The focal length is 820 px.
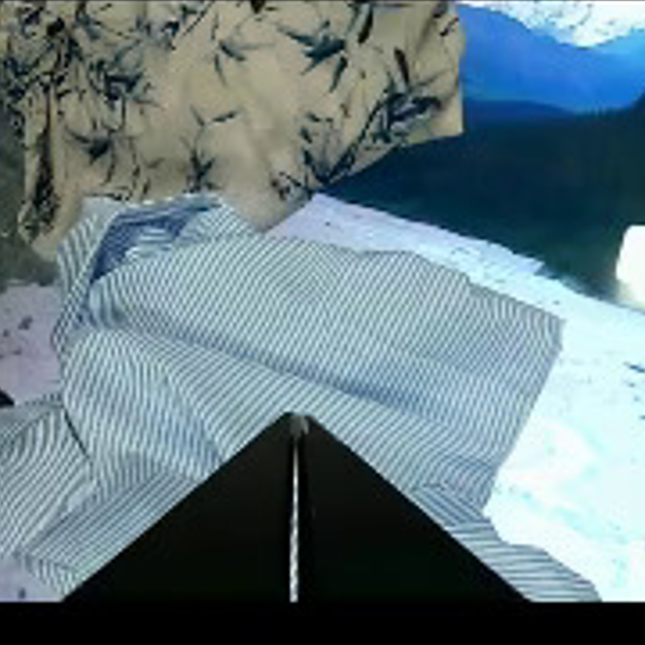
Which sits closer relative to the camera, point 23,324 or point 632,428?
point 632,428

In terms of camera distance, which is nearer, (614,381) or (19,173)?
(614,381)

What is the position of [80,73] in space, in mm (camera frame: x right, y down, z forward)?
(-207, -213, 701)

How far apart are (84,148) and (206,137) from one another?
0.13 metres

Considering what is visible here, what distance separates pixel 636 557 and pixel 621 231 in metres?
0.20

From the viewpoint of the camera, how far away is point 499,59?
1.979 ft

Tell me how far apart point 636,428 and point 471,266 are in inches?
5.80

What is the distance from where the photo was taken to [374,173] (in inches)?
23.77

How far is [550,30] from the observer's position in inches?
23.49

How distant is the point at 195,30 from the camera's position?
651 mm

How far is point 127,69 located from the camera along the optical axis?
676mm

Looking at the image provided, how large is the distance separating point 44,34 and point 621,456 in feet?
1.95

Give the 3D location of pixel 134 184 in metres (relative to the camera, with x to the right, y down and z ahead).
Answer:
(-0.156, -0.114, 0.679)

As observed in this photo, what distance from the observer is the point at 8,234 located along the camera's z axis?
712 millimetres

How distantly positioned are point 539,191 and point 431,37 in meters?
0.14

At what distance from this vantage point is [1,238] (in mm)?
714

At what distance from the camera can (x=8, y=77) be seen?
749mm

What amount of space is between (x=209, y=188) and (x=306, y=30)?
0.453 ft

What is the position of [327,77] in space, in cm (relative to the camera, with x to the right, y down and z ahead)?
(0.4, -17.9, 60.3)

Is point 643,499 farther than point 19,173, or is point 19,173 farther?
point 19,173

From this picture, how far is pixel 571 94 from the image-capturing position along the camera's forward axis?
575 mm
